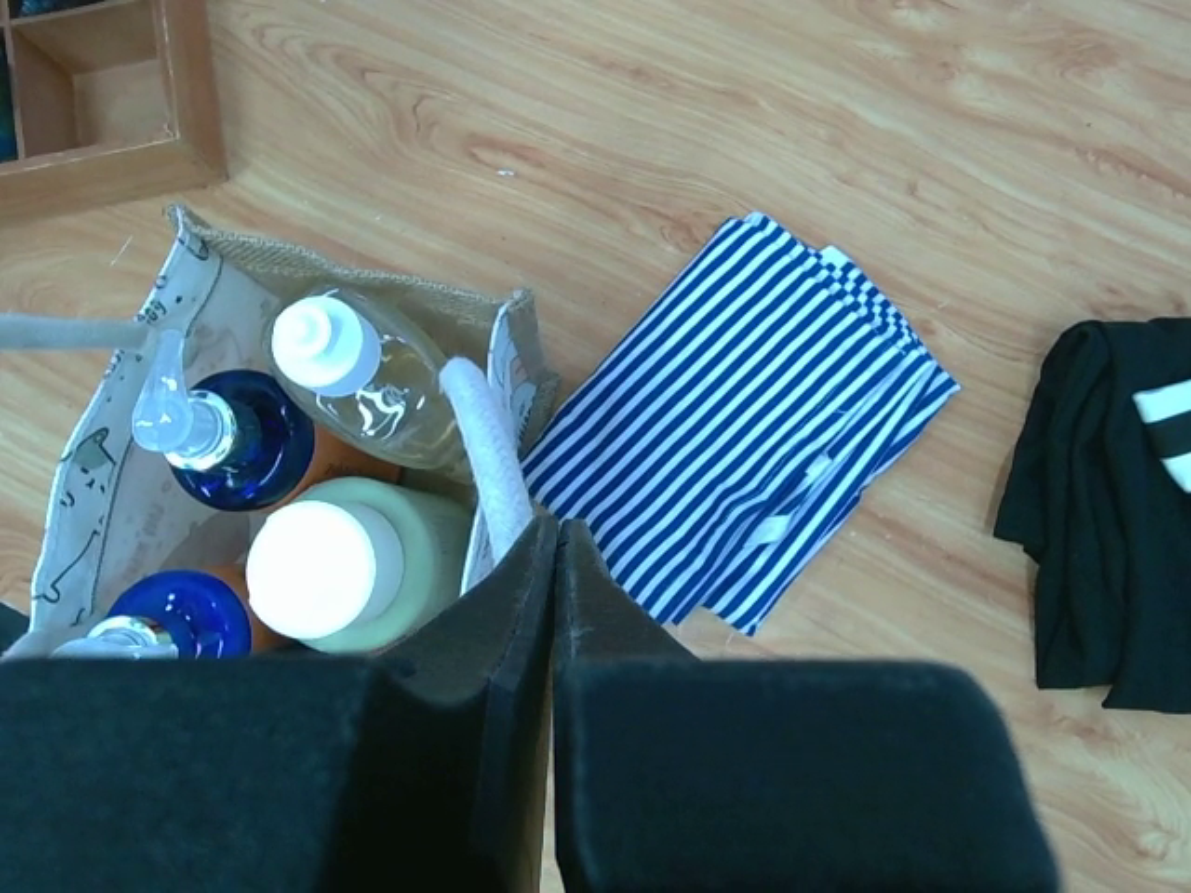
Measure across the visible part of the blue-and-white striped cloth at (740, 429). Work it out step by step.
True span ≈ 15.2 cm
Endpoints: (630, 332), (844, 520)
Span in the image = √((844 - 630)² + (520 - 332)²) = 285 px
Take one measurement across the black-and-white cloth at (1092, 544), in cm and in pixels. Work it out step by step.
True span ≈ 18.3 cm
Endpoints: (1092, 320), (1092, 685)
Span in the image = 685 - 320 = 365 px
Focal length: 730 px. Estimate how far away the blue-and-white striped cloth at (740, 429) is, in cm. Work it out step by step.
Depth = focal length × true span / span in the image = 730 × 15.2 / 285 = 38.9 cm
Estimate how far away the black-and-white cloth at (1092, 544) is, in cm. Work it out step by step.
Depth = focal length × true span / span in the image = 730 × 18.3 / 365 = 36.6 cm
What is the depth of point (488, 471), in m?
0.15
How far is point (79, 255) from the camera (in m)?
0.43
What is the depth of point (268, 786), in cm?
3.0
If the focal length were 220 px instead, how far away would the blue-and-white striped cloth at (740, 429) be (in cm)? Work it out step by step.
Depth = focal length × true span / span in the image = 220 × 15.2 / 285 = 11.7 cm
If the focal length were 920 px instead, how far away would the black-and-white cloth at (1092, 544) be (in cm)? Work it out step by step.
Depth = focal length × true span / span in the image = 920 × 18.3 / 365 = 46.1 cm
